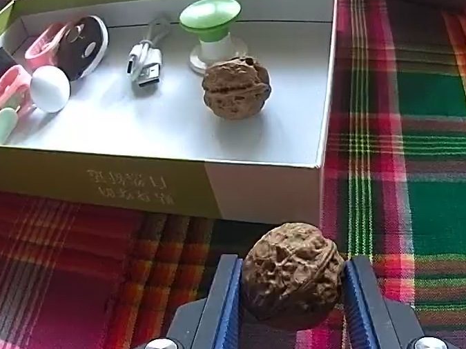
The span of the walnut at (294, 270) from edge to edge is 2.6 centimeters.
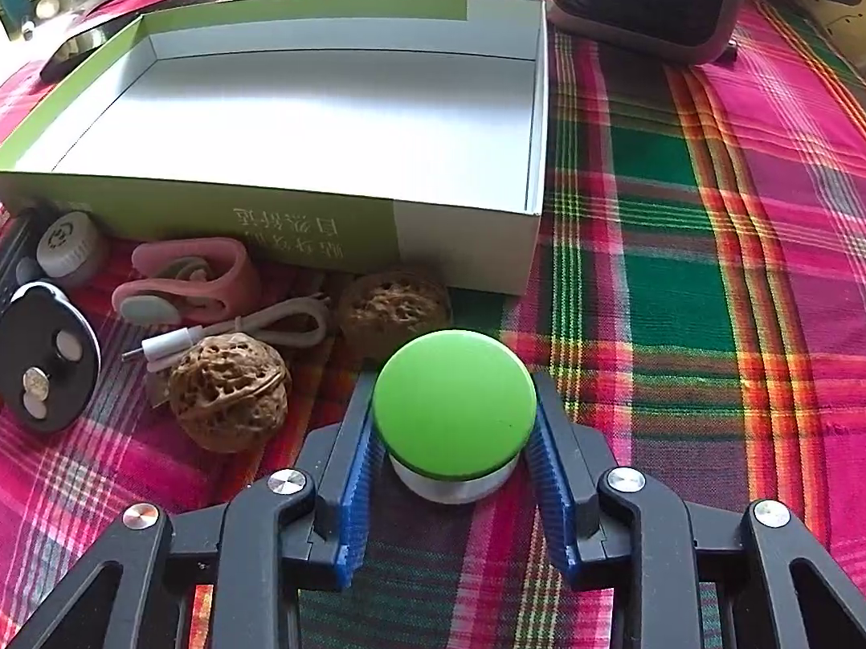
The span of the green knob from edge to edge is 3.2 centimeters.
